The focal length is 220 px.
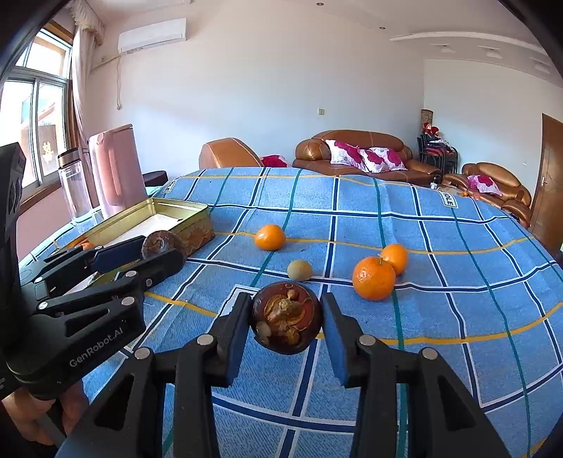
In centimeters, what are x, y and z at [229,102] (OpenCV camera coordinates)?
(-62.8, -161.5, 205.4)

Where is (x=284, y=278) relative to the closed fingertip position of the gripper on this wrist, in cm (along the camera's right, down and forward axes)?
(-0.1, 0.4, 11.4)

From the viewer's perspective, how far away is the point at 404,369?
0.197 feet

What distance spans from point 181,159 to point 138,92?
1.035 m

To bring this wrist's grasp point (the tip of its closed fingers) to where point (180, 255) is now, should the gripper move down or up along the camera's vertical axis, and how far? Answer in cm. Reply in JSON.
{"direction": "up", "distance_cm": 2.7}

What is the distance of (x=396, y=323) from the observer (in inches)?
6.91

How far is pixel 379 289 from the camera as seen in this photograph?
0.192 metres

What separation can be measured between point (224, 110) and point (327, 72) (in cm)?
151.3

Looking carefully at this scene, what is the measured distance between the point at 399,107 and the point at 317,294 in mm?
4135

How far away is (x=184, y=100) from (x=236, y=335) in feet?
8.596

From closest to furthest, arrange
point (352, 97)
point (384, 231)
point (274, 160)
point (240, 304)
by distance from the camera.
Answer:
point (240, 304) < point (384, 231) < point (274, 160) < point (352, 97)

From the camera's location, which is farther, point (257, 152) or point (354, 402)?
point (257, 152)

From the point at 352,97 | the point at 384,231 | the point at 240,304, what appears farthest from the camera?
the point at 352,97

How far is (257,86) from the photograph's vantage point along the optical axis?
2.067m

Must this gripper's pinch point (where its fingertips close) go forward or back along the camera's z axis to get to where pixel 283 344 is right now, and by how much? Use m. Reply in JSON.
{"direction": "back", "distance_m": 0.033}

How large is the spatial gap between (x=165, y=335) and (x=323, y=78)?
3.175m

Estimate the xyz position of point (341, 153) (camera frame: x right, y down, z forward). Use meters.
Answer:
(0.644, -1.001, 2.223)

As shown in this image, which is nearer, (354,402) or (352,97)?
(354,402)

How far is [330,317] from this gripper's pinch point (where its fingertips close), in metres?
0.040

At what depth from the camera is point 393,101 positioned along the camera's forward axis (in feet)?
9.127

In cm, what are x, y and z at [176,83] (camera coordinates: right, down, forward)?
(-118.9, -175.5, 168.2)

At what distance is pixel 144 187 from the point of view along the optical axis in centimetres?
45.2

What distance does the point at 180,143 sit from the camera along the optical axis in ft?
6.785

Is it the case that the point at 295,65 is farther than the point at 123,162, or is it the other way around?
the point at 295,65

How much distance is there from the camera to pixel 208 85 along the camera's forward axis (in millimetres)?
1846

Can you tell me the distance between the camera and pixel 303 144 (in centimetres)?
248.6
